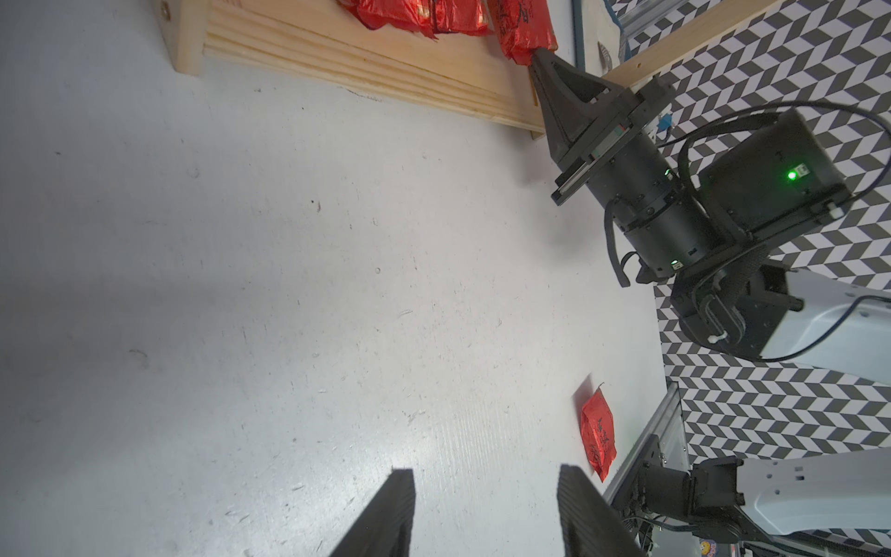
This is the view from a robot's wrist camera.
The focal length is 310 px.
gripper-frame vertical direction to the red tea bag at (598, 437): down
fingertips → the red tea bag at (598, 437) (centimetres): 33
